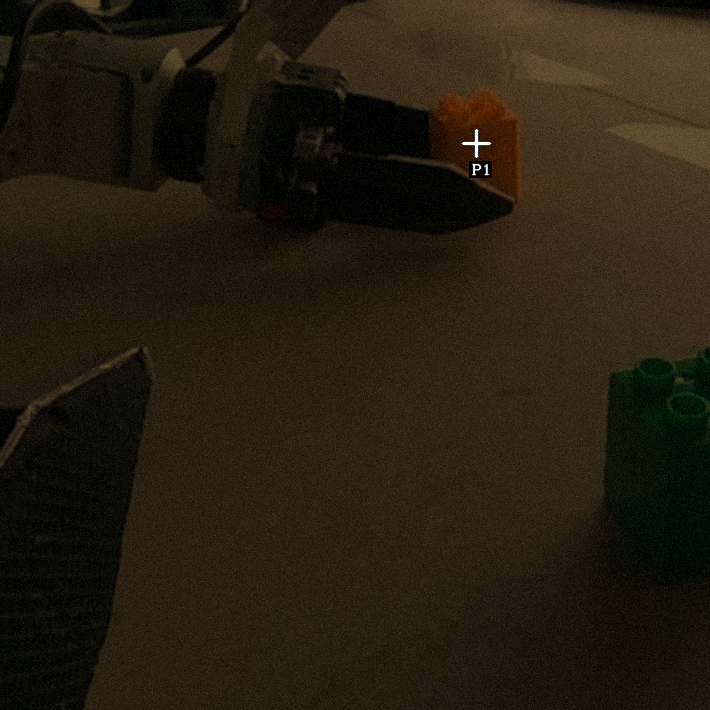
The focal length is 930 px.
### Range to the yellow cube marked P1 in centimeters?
37.3 cm.

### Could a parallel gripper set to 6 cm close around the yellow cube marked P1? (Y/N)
Y.

